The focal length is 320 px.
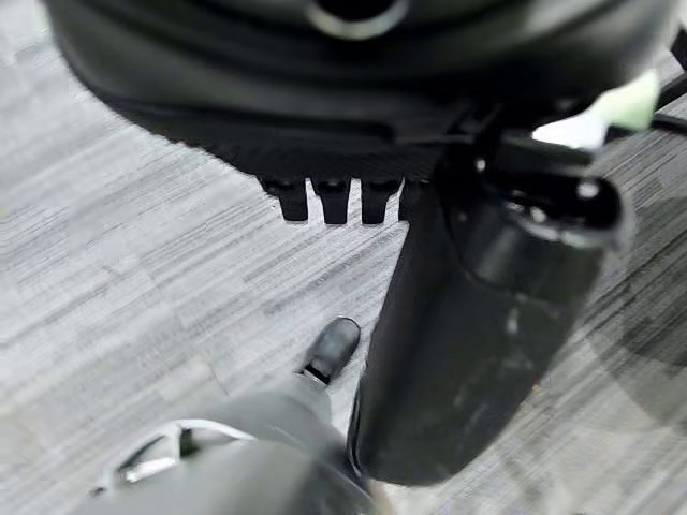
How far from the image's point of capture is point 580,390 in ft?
2.02

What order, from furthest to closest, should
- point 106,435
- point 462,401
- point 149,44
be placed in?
point 106,435 > point 462,401 > point 149,44

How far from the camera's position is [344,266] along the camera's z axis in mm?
595

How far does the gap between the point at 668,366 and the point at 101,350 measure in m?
1.05

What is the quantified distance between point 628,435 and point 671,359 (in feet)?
0.57

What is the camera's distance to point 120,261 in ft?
1.84

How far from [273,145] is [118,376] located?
64.6cm

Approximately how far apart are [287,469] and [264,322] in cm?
43.7

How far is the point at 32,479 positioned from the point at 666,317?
1.18m

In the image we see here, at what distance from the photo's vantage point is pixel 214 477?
0.15m

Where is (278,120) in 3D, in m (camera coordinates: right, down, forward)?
(-0.014, -0.025, 0.056)

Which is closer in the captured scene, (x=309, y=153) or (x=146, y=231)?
(x=309, y=153)

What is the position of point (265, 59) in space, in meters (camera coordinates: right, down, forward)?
(-0.013, -0.030, 0.046)

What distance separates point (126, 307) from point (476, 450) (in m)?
0.64

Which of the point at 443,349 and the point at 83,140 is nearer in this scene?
the point at 443,349

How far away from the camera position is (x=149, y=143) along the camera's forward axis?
0.59m

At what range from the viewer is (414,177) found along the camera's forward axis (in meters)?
0.08

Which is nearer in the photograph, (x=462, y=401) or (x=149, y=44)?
(x=149, y=44)

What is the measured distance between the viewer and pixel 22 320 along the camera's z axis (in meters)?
0.54

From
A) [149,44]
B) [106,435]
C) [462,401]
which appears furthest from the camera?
[106,435]

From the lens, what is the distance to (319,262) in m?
0.59

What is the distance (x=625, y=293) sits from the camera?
64.5 centimetres

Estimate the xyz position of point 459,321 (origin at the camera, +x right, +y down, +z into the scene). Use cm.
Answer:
(1.8, 0.9, 5.8)
